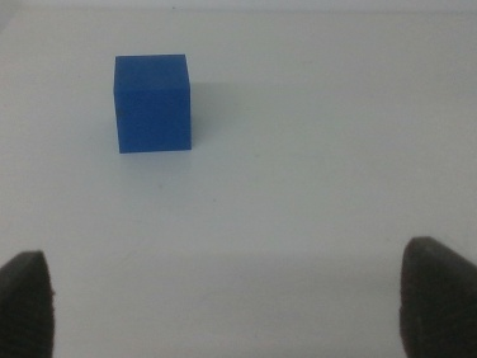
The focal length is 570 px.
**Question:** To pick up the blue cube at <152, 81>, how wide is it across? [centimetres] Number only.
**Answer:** 4.8

